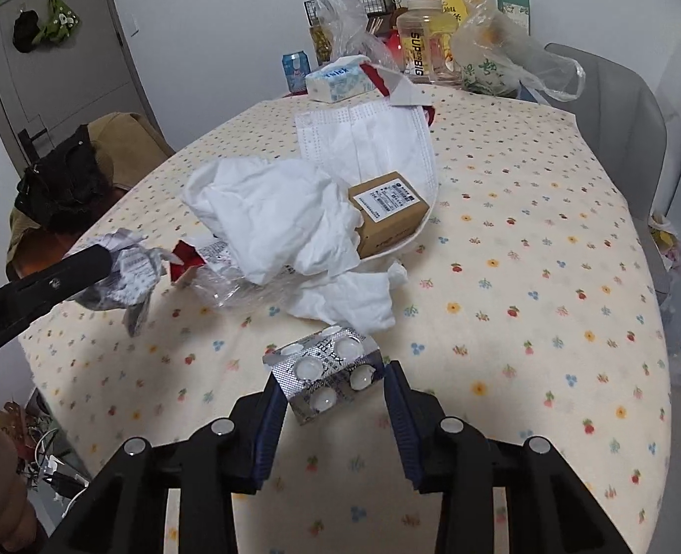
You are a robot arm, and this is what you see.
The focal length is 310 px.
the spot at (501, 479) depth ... 0.06 m
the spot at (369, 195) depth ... 0.16 m
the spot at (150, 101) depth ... 1.33 m
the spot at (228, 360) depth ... 0.17 m
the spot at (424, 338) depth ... 0.16 m
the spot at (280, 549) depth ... 0.09 m
